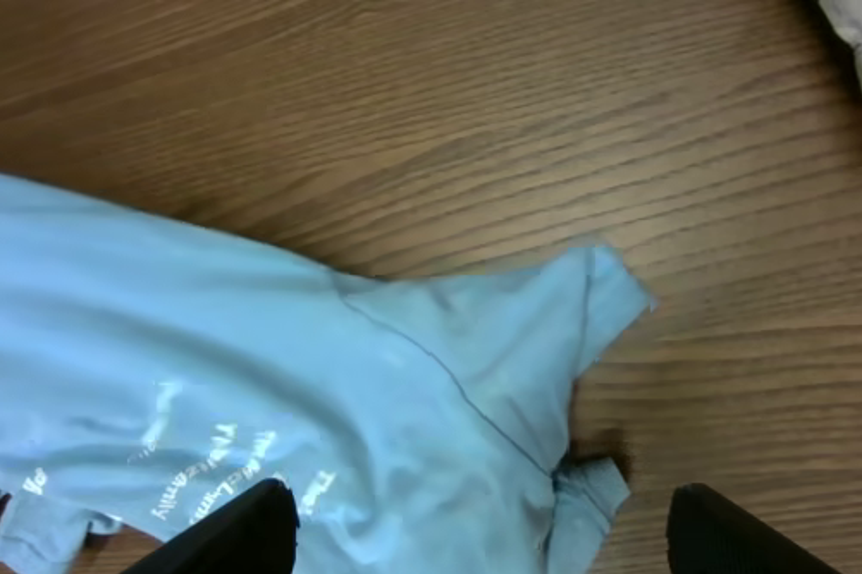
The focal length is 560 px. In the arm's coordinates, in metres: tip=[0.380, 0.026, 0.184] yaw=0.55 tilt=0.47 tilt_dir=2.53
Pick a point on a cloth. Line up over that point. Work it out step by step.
Cloth: at (172, 366)
Spot straight below the gripper: (554, 379)
Offset right in the picture ≈ -0.184 m
Offset up in the picture ≈ 0.004 m
Picture right, in the arm's axes = (cos(yaw), sin(yaw)) = (cos(0.55), sin(0.55)) = (0.853, 0.523)
Picture up, in the arm's axes = (-sin(yaw), cos(yaw)) = (-0.523, 0.853)
Move = offset right × picture right + offset up × picture up = -0.184 × (0.853, 0.523) + 0.004 × (-0.523, 0.853) = (-0.159, -0.093) m
Goal = tip + move = (0.380, 0.026) + (-0.159, -0.093) = (0.221, -0.067) m
Distance to move = √((-0.159)² + (-0.093)²) = 0.184 m
Lined up before moving (within 0.02 m)? 0.184 ≥ 0.02, so no
